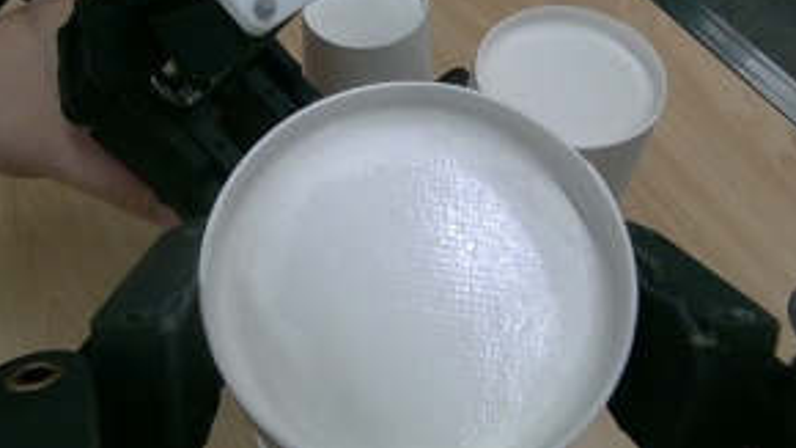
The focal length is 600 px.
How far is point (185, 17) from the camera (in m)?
0.168
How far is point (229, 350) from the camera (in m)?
0.077
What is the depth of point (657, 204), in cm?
36.7
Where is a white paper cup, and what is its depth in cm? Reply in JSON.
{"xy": [418, 273], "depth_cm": 8.3}
